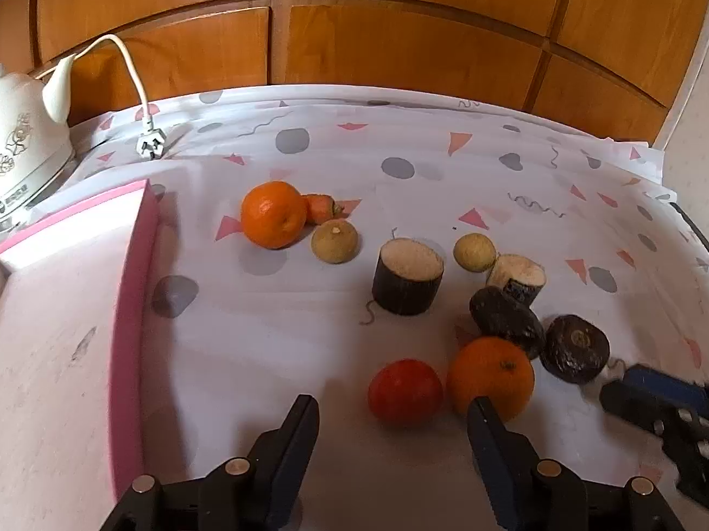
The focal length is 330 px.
Operator: Tell me how wide the red tomato is.
Robot: 3.0 cm
Operator: What is the distance between the red tomato at pixel [405, 394] and the small carrot at pixel [323, 208], measured point to point?
Robot: 13.3 cm
Operator: Which is closer to the camera if you compare the small carrot and the red tomato?
Robot: the red tomato
